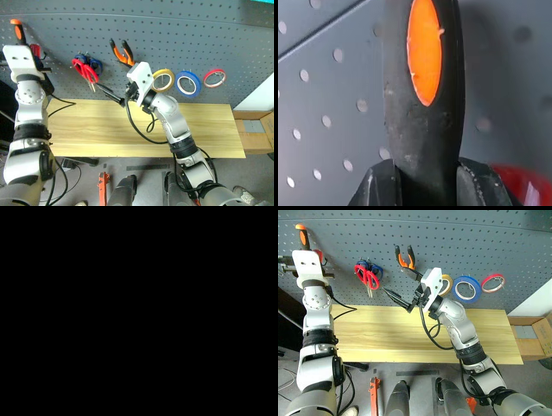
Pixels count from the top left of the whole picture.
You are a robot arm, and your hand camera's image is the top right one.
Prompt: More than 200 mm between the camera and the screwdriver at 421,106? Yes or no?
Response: no

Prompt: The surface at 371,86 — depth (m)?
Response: 0.141 m

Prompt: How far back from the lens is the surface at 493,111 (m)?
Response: 0.121 m

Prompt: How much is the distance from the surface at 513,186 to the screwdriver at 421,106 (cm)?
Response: 3.6 cm

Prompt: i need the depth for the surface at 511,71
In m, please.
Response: 0.114 m

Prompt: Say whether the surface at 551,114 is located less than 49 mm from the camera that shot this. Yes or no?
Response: no

